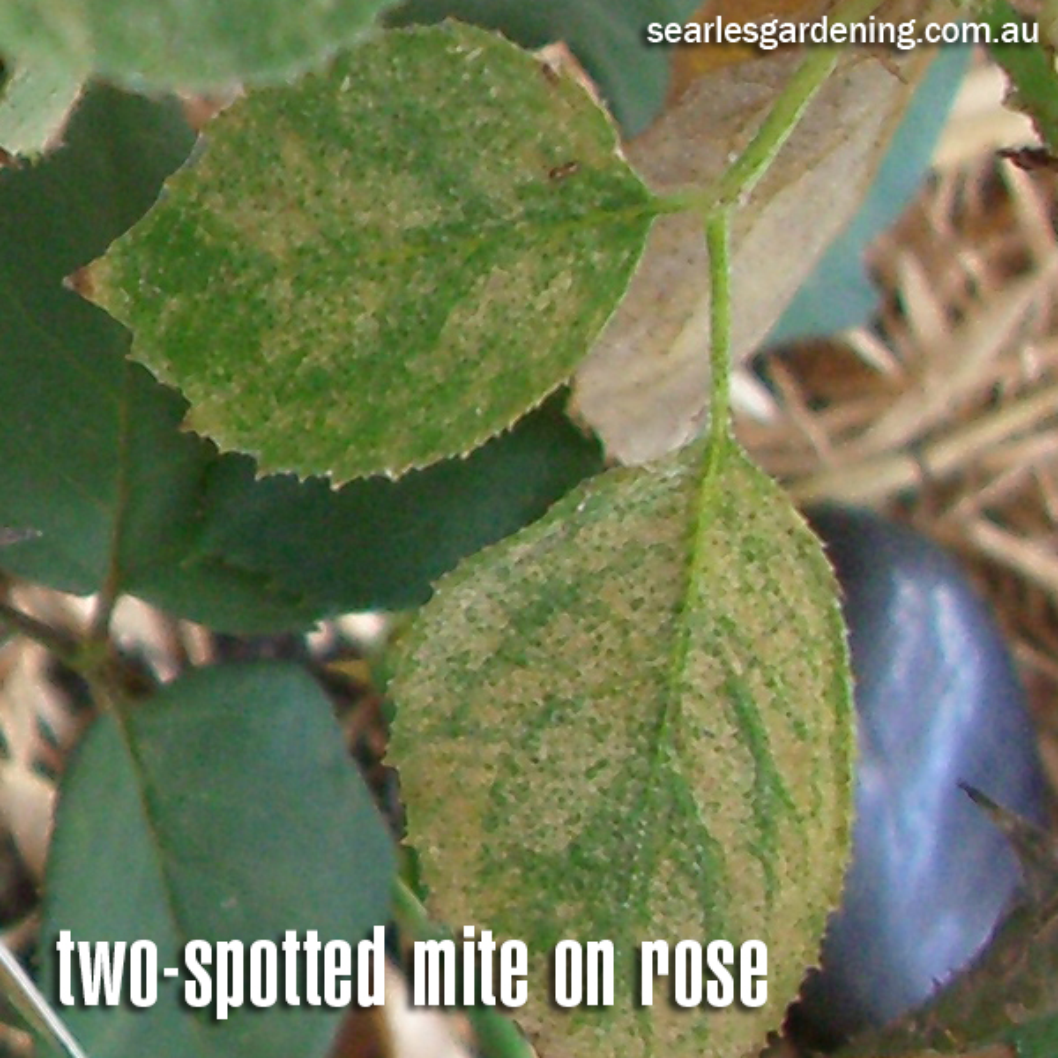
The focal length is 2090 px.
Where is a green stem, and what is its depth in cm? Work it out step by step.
Location: (720, 325)
Endpoints: (720, 210), (720, 445)
Span in pixels = 445 − 210 = 235 px
True span ≈ 1.7 cm
Distance = focal length × true span ÷ span in pixels = 2090 × 1.7 ÷ 235 = 15.1 cm
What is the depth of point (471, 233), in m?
0.15
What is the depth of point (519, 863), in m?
0.16
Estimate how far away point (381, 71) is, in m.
0.15
